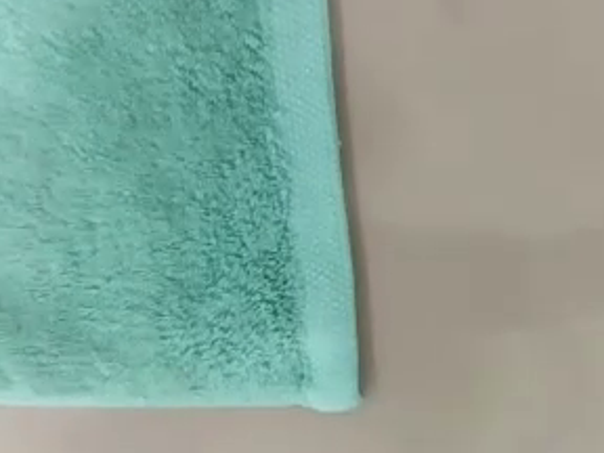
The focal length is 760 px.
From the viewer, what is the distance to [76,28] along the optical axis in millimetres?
224

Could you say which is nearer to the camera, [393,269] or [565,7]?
[565,7]

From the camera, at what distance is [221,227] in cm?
23.3

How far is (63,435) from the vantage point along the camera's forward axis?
0.898 ft

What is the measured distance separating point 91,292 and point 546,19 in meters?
0.167

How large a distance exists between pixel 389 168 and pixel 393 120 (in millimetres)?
14

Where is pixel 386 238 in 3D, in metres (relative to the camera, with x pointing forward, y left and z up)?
(0.223, -0.025, -0.003)

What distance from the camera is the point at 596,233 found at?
20.8cm

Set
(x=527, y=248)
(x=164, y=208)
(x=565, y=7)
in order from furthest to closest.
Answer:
(x=164, y=208)
(x=527, y=248)
(x=565, y=7)

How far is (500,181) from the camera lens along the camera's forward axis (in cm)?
21.0

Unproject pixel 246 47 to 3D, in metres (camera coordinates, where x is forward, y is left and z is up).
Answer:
(0.215, 0.017, 0.051)

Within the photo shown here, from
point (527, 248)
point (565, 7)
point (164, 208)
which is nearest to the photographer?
point (565, 7)

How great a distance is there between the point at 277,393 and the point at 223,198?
6.7cm

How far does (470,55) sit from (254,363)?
11.7cm

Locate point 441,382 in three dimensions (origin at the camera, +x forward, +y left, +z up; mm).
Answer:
(233, -43, -49)

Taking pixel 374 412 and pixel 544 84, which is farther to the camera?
pixel 374 412

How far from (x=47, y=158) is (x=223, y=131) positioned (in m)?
0.062

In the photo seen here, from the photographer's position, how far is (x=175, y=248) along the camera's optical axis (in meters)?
0.239

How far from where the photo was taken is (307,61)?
212 millimetres

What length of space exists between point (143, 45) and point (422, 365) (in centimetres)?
13.0

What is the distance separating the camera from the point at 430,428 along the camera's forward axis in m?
0.239

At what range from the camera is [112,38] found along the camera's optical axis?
0.223 metres

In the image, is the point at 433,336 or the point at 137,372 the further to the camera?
the point at 137,372
